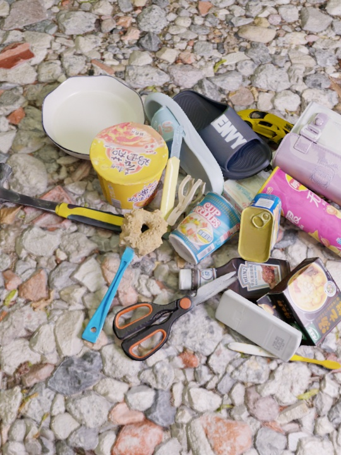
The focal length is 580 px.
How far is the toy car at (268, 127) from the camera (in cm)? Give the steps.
Edges: (239, 110), (279, 144)
Real span parallel to the image plane ≈ 10.6 cm
Span in the image = sqrt((279 - 239)^2 + (144 - 110)^2) = 52 px
Distance = focal length * real span / span in the image = 580 * 10.6 / 52 = 118.2 cm
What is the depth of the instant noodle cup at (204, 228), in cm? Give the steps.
Edges: (230, 203), (179, 255)
Real span parallel to the image plane ≈ 13.1 cm
Span in the image = sqrt((230 - 179)^2 + (255 - 203)^2) = 73 px
Distance = focal length * real span / span in the image = 580 * 13.1 / 73 = 104.1 cm
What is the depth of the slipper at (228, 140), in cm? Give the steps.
Edges: (190, 90), (247, 178)
Real span parallel to the image plane ≈ 20.3 cm
Span in the image = sqrt((247 - 190)^2 + (178 - 90)^2) = 105 px
Distance = focal length * real span / span in the image = 580 * 20.3 / 105 = 112.1 cm
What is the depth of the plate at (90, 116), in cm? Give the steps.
Edges: (41, 117), (145, 117)
Real span parallel to the image plane ≈ 20.7 cm
Span in the image = 145 - 41 = 104 px
Distance = focal length * real span / span in the image = 580 * 20.7 / 104 = 115.4 cm
